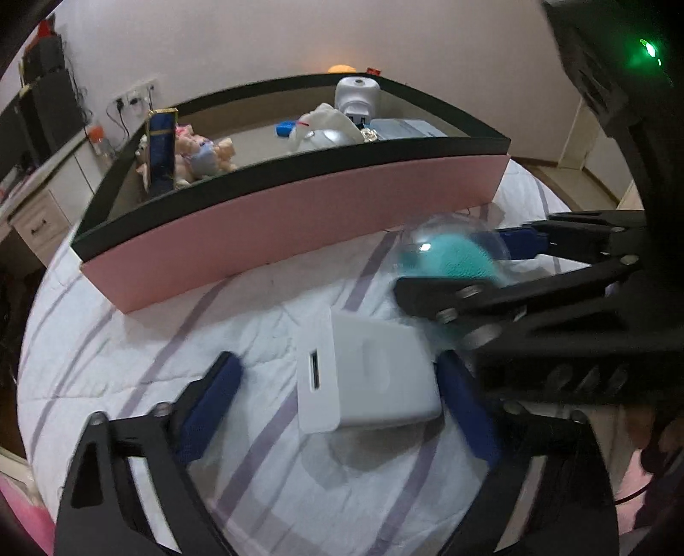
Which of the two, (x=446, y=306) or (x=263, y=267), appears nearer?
(x=446, y=306)

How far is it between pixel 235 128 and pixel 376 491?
0.348 m

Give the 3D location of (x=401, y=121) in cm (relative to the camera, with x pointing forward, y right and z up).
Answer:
(19.0, 5.6, 13.6)

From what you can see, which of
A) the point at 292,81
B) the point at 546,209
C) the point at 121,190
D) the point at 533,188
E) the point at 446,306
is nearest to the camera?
the point at 446,306

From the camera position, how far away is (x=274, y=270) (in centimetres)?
13.8

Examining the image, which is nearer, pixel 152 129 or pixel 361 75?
pixel 152 129

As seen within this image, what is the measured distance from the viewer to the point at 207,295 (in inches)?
5.03

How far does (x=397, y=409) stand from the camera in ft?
0.242

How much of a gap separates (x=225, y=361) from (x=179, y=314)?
0.049 meters

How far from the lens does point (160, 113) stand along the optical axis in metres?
0.110

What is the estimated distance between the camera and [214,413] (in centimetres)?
7.8

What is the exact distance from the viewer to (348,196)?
0.419 feet

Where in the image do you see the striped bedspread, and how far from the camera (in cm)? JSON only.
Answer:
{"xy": [127, 342], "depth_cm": 10.8}

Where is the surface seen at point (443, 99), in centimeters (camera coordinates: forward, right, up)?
(124.1, 66.6, 112.1)

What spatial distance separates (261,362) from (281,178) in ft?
0.263

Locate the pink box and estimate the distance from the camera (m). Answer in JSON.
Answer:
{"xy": [299, 222], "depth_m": 0.128}

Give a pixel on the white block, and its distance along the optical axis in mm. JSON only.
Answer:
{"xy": [367, 372], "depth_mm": 74}

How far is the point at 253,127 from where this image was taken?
0.259m

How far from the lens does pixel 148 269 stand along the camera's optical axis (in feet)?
0.352

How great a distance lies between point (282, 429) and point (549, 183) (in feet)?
8.988
